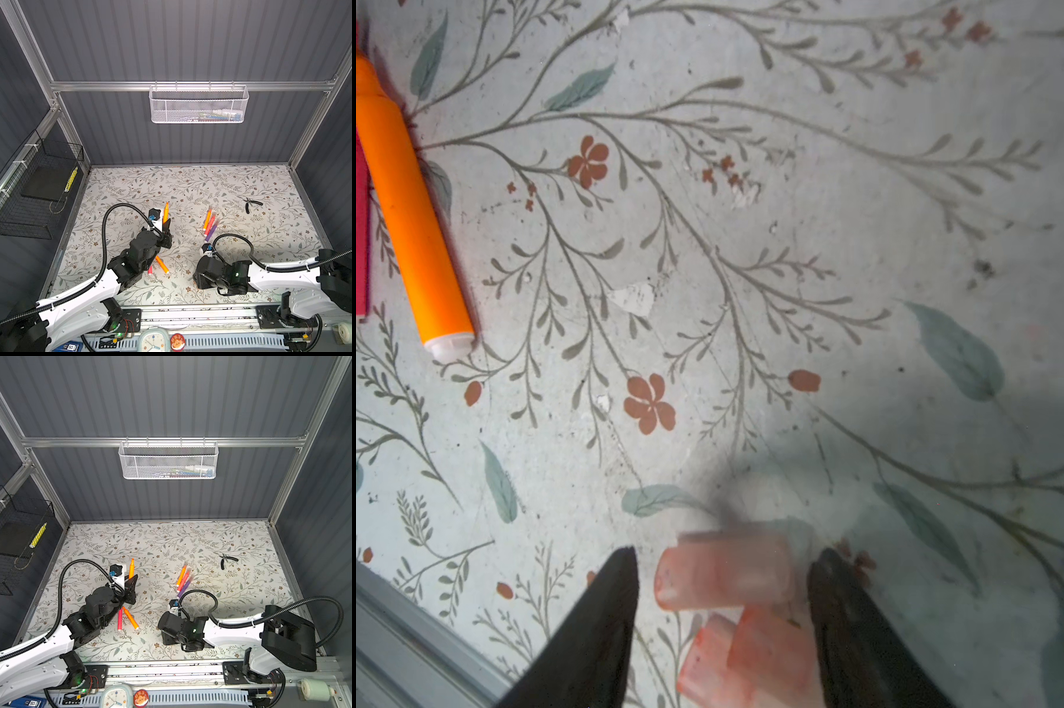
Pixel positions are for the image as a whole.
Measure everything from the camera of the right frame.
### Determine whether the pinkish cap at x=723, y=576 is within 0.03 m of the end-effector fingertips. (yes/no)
Yes.

